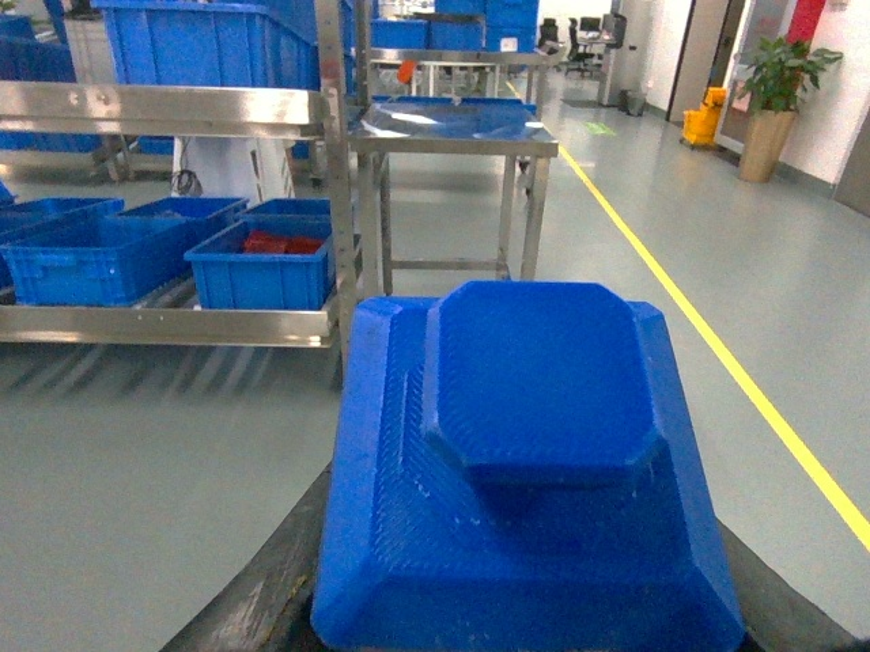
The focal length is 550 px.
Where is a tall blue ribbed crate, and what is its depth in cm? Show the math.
Pixel: (521, 505)
Edges: (333, 466), (700, 466)
Apparent span = 700 - 333 = 367 px
Actual span ≈ 4.5 cm
Distance from the camera = focal length * actual span / apparent span = 550 * 4.5 / 367 = 6.7 cm
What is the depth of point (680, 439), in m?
0.07
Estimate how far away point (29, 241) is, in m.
1.53
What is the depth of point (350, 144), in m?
1.42
